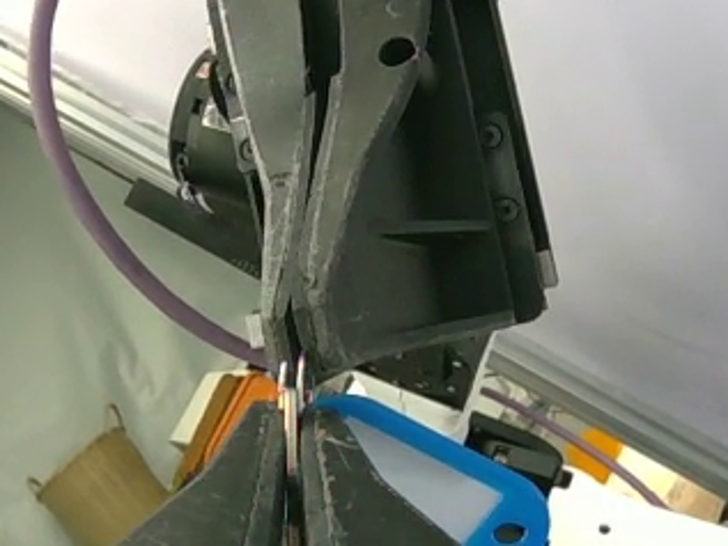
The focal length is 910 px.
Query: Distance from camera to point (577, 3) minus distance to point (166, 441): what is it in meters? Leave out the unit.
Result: -2.17
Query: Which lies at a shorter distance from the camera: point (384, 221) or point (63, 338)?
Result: point (384, 221)
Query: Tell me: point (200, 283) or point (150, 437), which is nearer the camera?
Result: point (150, 437)
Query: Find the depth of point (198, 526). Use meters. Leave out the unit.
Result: 0.09
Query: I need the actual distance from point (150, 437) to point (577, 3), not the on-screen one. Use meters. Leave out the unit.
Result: 2.41
